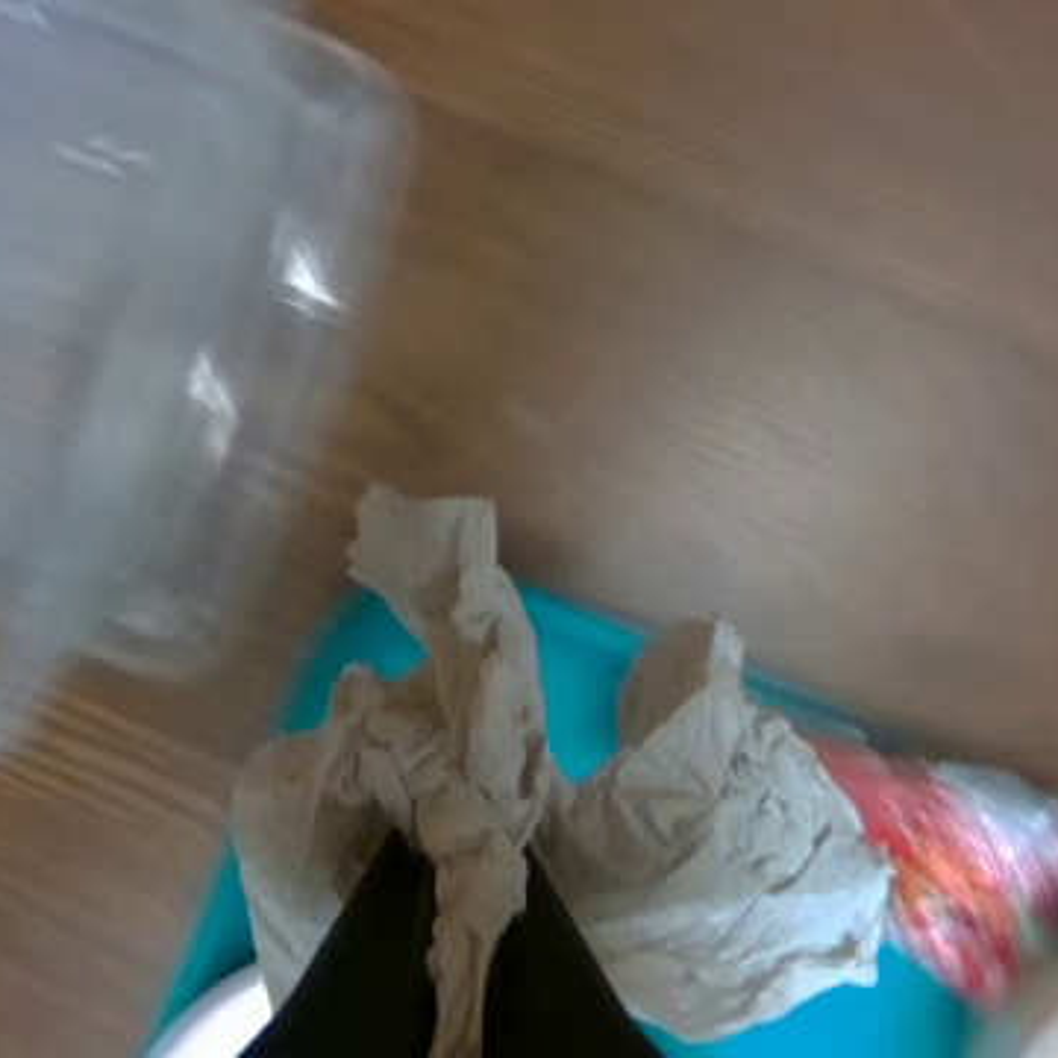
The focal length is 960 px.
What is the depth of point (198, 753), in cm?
30.1
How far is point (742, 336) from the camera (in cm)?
27.8
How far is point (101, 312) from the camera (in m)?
0.29
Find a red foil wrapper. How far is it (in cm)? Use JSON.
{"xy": [1000, 862], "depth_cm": 27.0}
